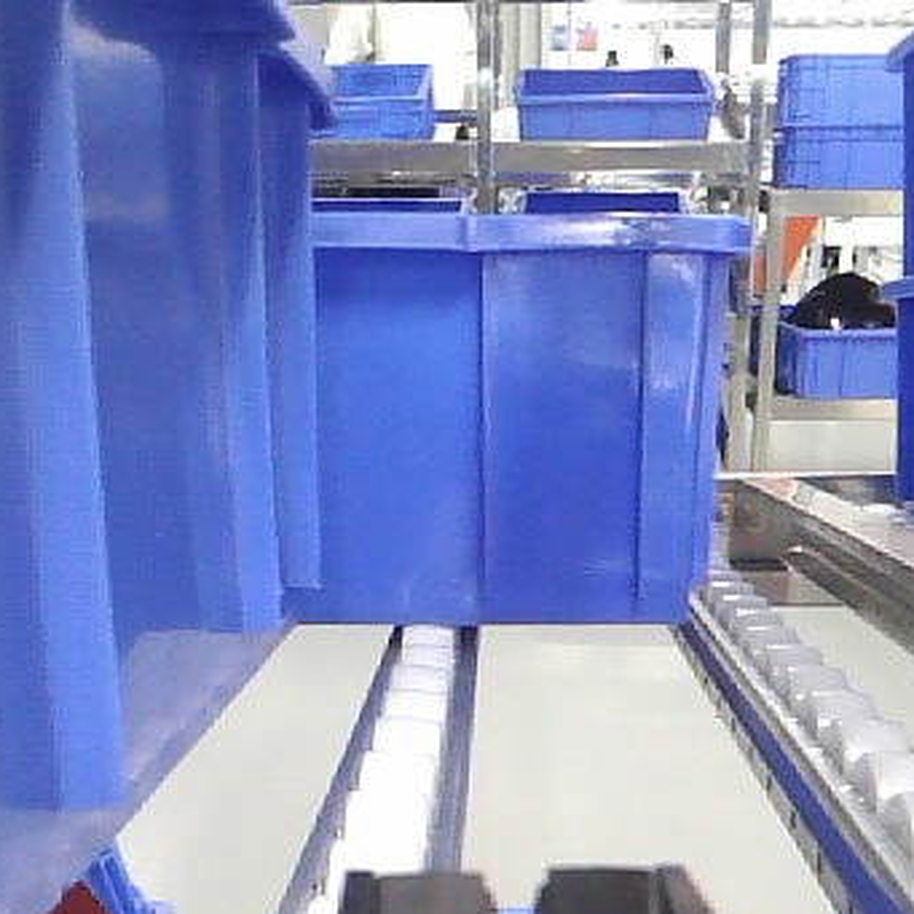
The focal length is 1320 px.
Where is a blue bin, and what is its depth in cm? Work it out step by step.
Location: (518, 363)
Opposite edges: (514, 620), (525, 216)
Apparent span = √((525 - 514)² + (620 - 216)²) = 404 px
Actual span ≈ 17.5 cm
Depth = focal length · actual span / apparent span = 1320 · 17.5 / 404 = 57.2 cm
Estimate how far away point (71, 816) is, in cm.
23.7
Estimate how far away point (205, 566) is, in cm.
34.3
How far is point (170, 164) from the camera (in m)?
0.312
